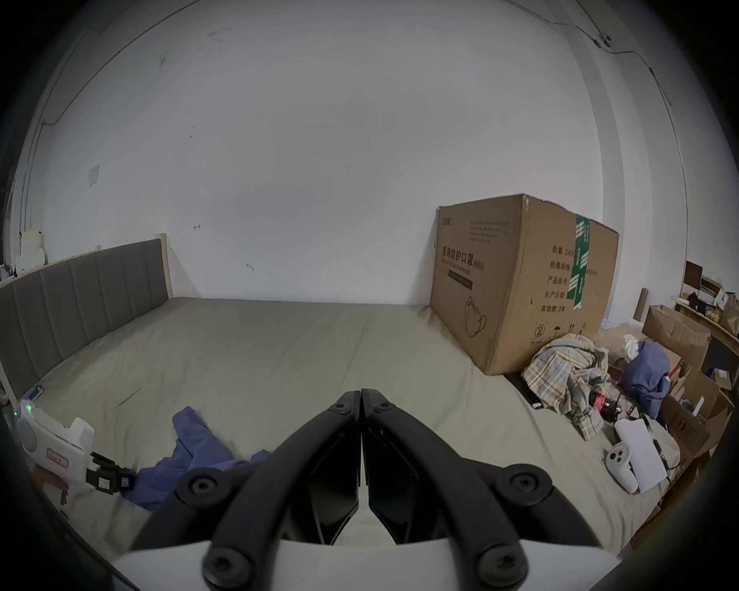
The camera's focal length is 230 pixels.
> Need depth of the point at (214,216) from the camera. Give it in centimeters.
roughly 95.3 centimeters
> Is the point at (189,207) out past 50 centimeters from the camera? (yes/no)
yes
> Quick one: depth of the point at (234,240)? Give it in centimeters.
roughly 100.0 centimeters
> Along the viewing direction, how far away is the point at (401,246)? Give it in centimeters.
roughly 106.1 centimeters
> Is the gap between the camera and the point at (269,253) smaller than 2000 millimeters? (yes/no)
yes
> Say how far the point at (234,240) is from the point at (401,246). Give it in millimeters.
roughly 839 millimeters
